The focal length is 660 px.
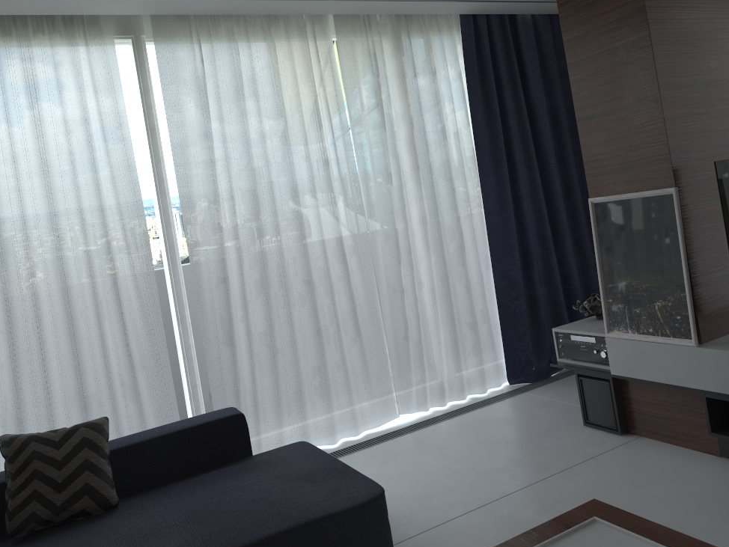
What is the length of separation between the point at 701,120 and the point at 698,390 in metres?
1.21

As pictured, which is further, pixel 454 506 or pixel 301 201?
pixel 301 201

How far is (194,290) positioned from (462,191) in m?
1.88

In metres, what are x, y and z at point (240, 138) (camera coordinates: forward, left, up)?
(3.70, 0.71, 0.77)

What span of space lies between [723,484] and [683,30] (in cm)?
197

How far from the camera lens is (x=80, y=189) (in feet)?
11.1

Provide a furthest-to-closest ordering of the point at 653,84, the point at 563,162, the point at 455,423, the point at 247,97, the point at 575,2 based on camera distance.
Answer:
the point at 563,162 → the point at 455,423 → the point at 247,97 → the point at 575,2 → the point at 653,84

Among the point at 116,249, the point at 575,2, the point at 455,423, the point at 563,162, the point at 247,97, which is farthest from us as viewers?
the point at 563,162

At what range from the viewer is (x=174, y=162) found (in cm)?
355

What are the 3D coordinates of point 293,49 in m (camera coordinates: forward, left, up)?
(3.89, 0.43, 1.35)

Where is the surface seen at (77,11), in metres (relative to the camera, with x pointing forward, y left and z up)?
(3.21, 1.45, 1.32)

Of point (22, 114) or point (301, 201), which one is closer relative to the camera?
point (22, 114)

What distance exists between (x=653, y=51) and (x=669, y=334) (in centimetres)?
128

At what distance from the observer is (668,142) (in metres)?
2.89

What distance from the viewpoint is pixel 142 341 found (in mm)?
3550

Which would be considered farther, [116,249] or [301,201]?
[301,201]

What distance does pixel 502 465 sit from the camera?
3317 millimetres

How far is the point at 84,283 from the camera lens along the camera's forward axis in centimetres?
342

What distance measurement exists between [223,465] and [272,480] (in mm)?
410

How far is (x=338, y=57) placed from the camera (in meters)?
4.24

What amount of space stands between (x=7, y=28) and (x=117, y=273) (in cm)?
136

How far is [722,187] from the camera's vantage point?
288 cm

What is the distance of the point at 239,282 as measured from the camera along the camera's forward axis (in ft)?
12.2
